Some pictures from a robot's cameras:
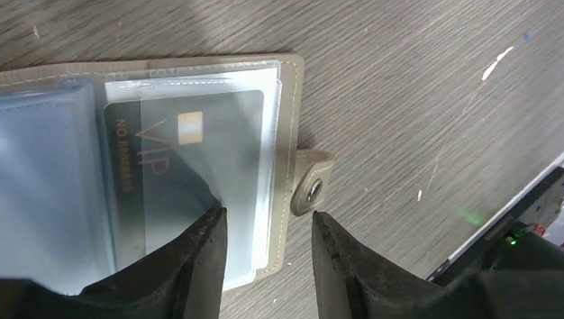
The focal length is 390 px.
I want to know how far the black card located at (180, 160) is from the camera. About 13.4cm
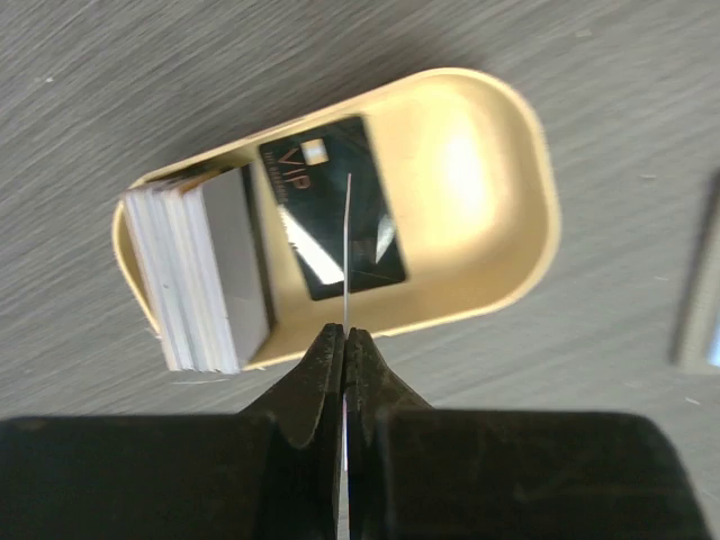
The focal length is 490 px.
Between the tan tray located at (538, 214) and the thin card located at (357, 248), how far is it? About 8.8cm
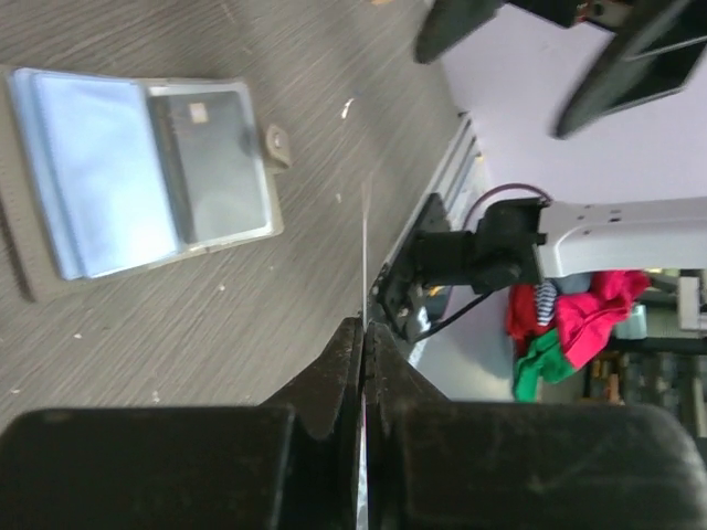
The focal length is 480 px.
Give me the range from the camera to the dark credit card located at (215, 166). About 28.9cm
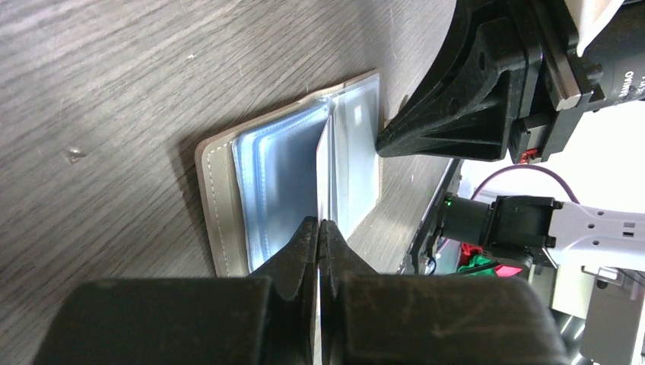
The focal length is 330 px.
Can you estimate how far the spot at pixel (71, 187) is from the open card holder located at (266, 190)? About 7.1cm
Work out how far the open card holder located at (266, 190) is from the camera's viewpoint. About 14.3cm
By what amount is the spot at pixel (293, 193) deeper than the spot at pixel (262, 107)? About 2.1cm
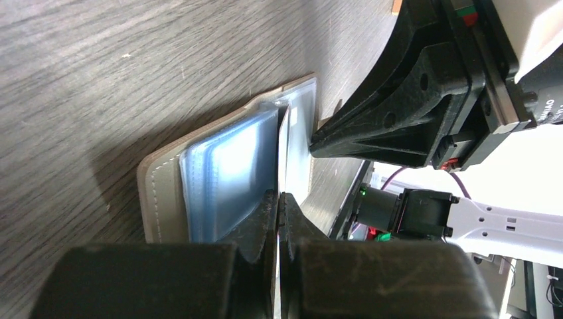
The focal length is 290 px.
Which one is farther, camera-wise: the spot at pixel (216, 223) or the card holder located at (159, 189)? The spot at pixel (216, 223)
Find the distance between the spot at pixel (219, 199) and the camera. About 12.4cm
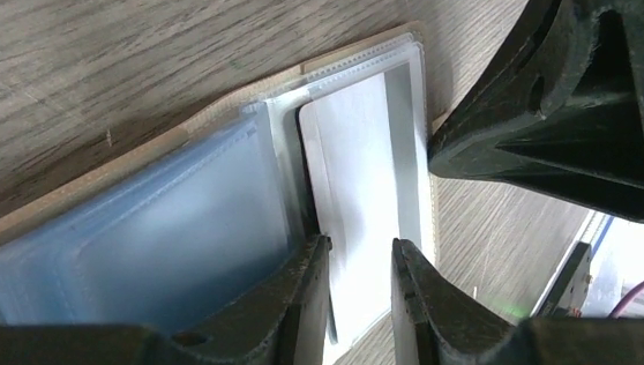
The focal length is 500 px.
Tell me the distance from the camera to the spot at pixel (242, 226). About 13.2cm
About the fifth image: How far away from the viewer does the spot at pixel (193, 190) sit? About 11.0cm
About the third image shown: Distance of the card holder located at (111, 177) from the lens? About 24.3cm
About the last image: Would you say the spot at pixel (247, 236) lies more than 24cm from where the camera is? No
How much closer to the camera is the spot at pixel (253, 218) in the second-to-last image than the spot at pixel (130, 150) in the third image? 15.0cm
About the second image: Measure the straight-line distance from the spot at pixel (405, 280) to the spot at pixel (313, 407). About 17.4cm
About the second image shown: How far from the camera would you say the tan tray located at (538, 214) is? About 21.8cm
